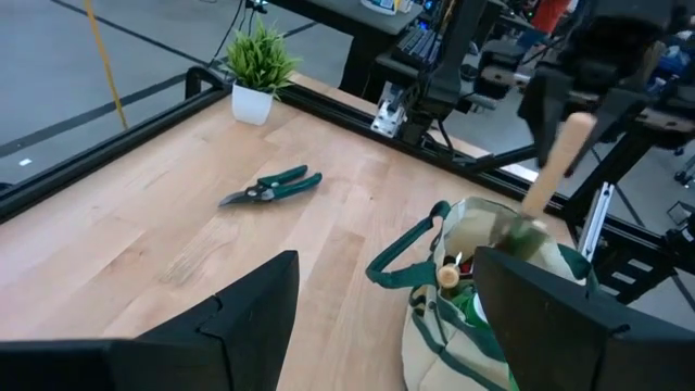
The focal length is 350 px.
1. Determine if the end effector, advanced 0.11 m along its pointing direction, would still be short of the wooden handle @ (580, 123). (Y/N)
Y
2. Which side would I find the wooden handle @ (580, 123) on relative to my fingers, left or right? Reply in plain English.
To bring the tool in line with the wooden handle @ (580, 123), nudge it right.
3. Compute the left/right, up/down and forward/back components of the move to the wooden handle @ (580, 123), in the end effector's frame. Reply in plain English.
Using the gripper's own axes, the move from the fingertips to the wooden handle @ (580, 123) is 0.154 m right, 0.021 m up and 0.157 m forward.
